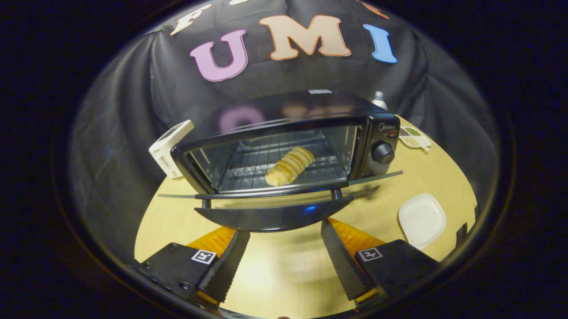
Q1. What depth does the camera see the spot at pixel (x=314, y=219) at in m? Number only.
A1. 0.096

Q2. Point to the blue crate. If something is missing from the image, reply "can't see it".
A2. can't see it

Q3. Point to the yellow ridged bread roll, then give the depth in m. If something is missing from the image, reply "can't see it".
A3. (x=289, y=166), 0.225 m

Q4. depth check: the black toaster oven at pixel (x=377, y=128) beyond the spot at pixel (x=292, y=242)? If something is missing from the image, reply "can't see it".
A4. No

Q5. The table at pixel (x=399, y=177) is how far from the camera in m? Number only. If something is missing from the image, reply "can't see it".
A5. 0.289

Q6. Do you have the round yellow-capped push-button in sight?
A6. No

